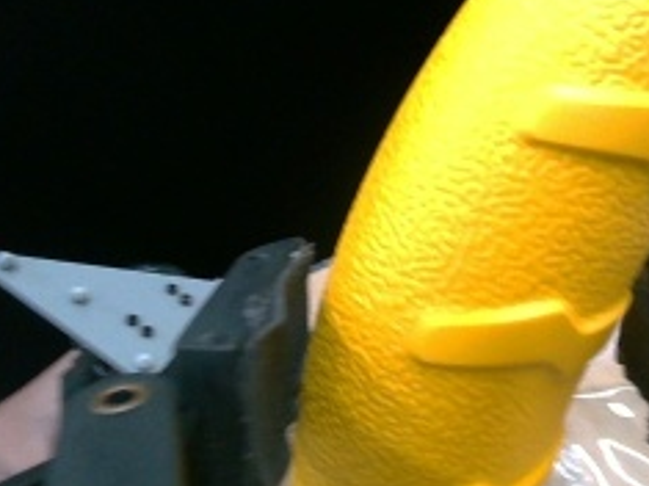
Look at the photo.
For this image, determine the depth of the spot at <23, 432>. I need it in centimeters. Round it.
26cm from the camera.
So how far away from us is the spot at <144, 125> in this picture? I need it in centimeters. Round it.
Maybe 106cm.
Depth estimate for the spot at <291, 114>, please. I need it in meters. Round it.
It's about 1.10m away.
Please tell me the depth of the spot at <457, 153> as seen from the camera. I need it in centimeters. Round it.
About 8cm from the camera.
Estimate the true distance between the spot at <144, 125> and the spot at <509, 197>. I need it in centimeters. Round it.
Roughly 106cm in a straight line.
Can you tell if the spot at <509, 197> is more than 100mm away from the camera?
No.
